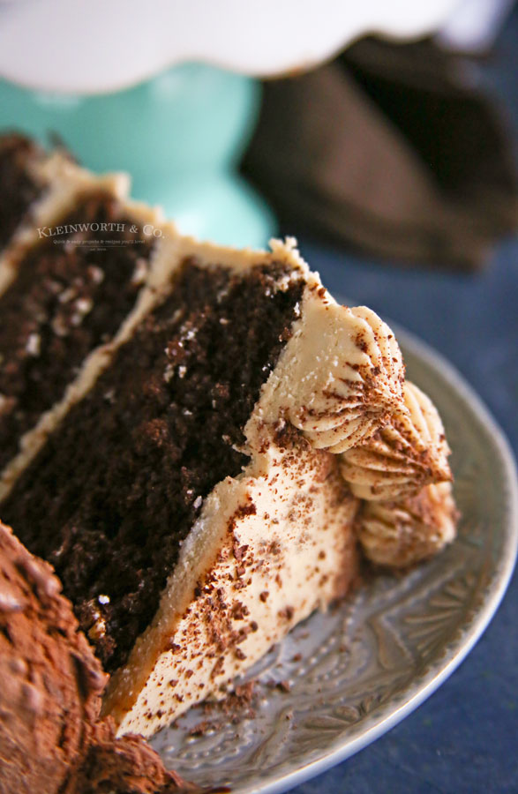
the piped frosting swirl at pixel x=335, y=374 grip opening	2.9 centimeters.
viewer distance to the piped frosting swirl at pixel x=335, y=374	23.7 centimeters.
